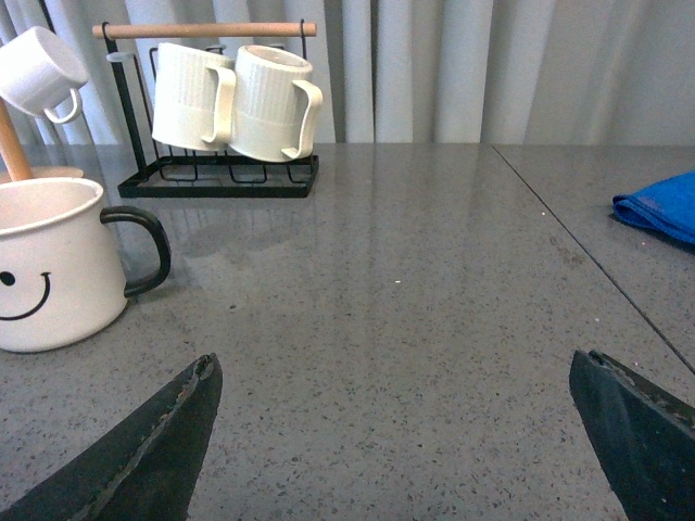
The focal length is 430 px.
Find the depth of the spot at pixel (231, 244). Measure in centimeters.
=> 39.7 centimeters
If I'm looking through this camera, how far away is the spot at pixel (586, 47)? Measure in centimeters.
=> 66.8 centimeters
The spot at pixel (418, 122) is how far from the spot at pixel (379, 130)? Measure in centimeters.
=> 6.9 centimeters
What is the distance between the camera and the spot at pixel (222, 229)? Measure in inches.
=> 16.9 inches
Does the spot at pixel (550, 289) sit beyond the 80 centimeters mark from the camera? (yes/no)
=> No
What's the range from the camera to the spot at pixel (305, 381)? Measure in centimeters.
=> 24.8 centimeters
